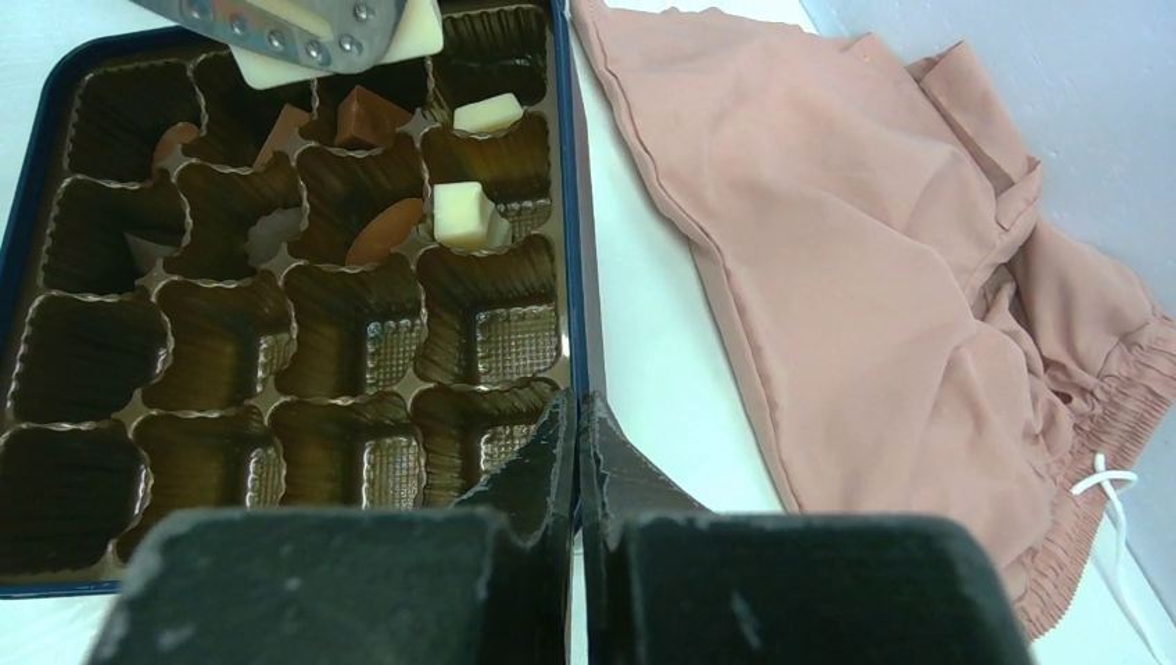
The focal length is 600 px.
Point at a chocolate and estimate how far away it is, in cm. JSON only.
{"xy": [373, 117], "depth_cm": 20.5}
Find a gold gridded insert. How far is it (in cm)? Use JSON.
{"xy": [300, 380], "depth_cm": 18.5}
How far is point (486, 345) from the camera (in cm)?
20.7
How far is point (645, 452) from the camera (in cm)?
31.5
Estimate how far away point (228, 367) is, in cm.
20.4
